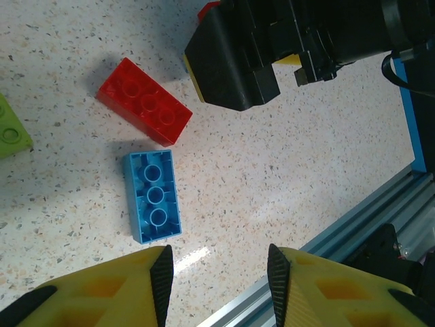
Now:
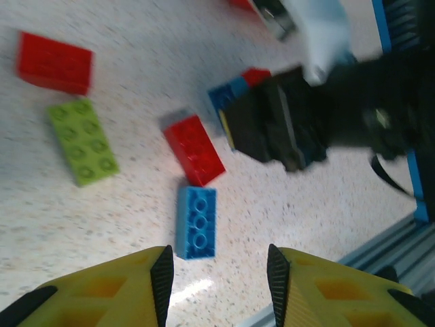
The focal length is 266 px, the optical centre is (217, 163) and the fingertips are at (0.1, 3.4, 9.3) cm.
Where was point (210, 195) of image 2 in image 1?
[165, 159]
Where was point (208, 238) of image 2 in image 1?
[169, 212]
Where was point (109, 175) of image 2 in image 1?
[23, 148]
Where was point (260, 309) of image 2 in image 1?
[245, 289]
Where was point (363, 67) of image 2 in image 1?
out of view
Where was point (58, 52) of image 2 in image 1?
out of view
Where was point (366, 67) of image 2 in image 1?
out of view
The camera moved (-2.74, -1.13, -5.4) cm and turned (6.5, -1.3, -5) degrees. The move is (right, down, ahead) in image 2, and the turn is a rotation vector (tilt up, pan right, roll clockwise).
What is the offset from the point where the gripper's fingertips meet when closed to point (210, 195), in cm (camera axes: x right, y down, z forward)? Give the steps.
Match in image 1: (165, 159)
Lens distortion: small
Without the rotation = (165, 159) rotated by (-6.5, 1.3, 5) degrees = (170, 185)
Disparity in x = 170 − 210 = -40 px
Pixels from centre = 170 − 217 = -47 px
Depth = (focal length × move right − pixels from centre × move ahead) / disparity = (266 × (-2.74) − (-47) × (-5.4)) / (-40) = (-728.84 − 253.8) / (-40) = -982.64 / (-40) = 24.6 cm
Right of the camera = (x − centre x) × depth / focal length = (210 − 217) × 24.6 / 266 = -0.6 cm
Down from the camera = (y − centre y) × depth / focal length = (195 − 163) × 24.6 / 266 = 3.0 cm
Offset = (right, down, depth) − fingertips = (-0.6, 3.0, 24.6) − (0.1, 3.4, 9.3) = (-0.7, -0.4, 15.3) cm
Would closing now pinch that exact spot? no
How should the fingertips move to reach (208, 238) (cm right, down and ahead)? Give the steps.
Match in image 1: (169, 212)
Lens distortion: small
Without the rotation = (169, 212) rotated by (-6.5, 1.3, 5) degrees = (168, 239)
Disparity in x = 168 − 208 = -40 px
Pixels from centre = 168 − 217 = -49 px
Depth = (focal length × move right − pixels from centre × move ahead) / disparity = (266 × (-2.74) − (-49) × (-5.4)) / (-40) = (-728.84 − 264.6) / (-40) = -993.44 / (-40) = 24.8 cm
Right of the camera = (x − centre x) × depth / focal length = (208 − 217) × 24.8 / 266 = -0.8 cm
Down from the camera = (y − centre y) × depth / focal length = (238 − 163) × 24.8 / 266 = 7.0 cm
Offset = (right, down, depth) − fingertips = (-0.8, 7.0, 24.8) − (0.1, 3.4, 9.3) = (-0.9, 3.6, 15.5) cm
Would closing now pinch that exact spot? no
